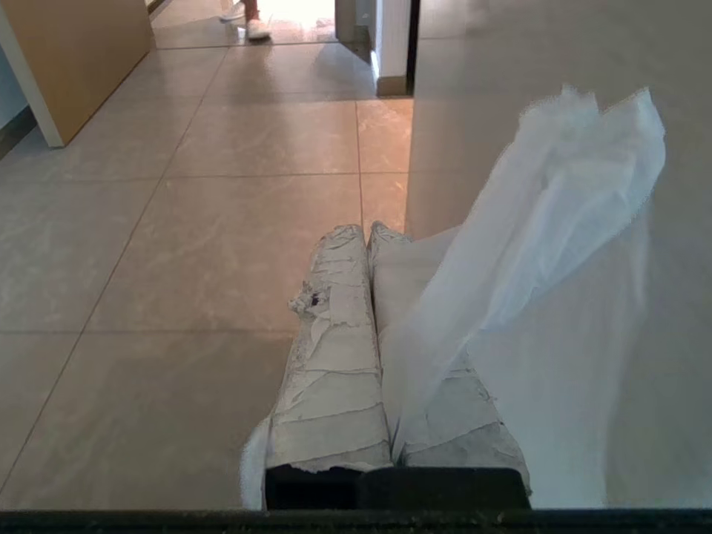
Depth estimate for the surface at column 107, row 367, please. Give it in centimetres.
I'd estimate 91.4 centimetres.

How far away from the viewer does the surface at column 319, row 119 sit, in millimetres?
That's 1726 millimetres.

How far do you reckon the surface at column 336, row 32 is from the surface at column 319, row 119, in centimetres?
roughly 87.9 centimetres

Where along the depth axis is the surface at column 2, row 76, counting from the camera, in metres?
Looks like 1.561 metres.

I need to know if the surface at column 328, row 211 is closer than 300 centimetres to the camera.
Yes.

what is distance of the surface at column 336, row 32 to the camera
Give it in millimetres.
Estimated at 2347 millimetres.

